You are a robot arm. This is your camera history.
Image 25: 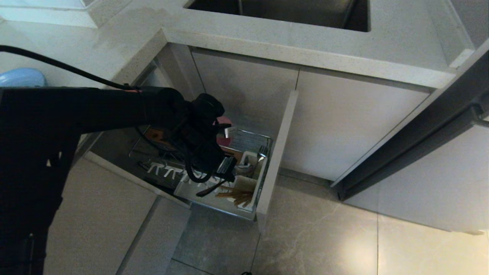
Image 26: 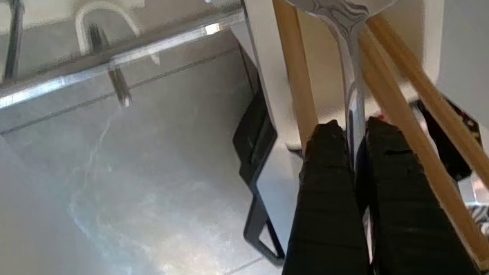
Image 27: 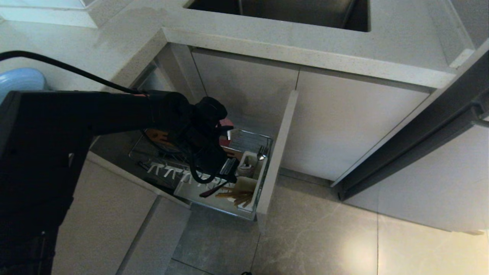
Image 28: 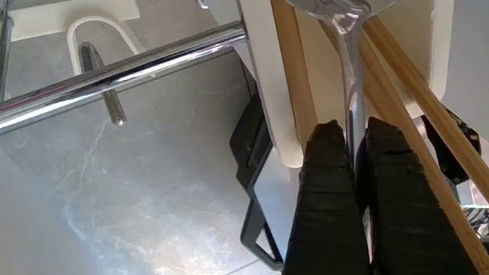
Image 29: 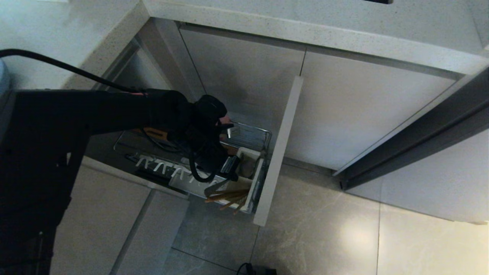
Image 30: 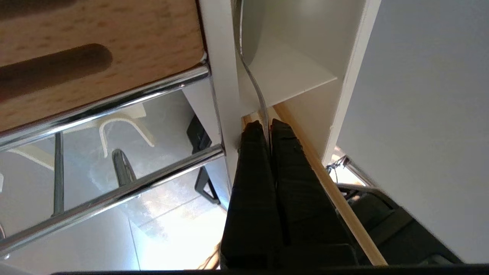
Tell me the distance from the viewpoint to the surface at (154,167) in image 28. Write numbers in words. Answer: Ninety-one centimetres
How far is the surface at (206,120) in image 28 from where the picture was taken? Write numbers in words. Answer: Eighty-nine centimetres
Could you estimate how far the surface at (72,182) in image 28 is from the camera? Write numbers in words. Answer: Eighty-six centimetres
